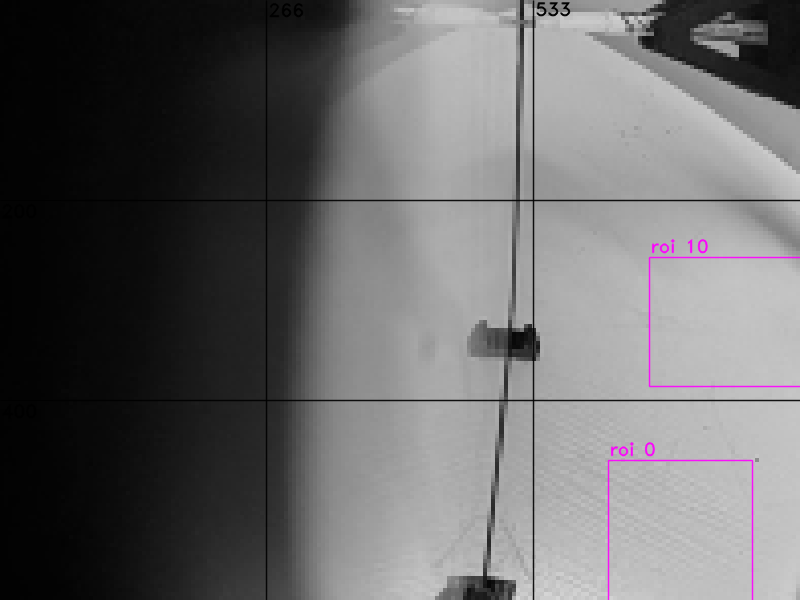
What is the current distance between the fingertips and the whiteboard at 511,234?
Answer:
32.2 cm
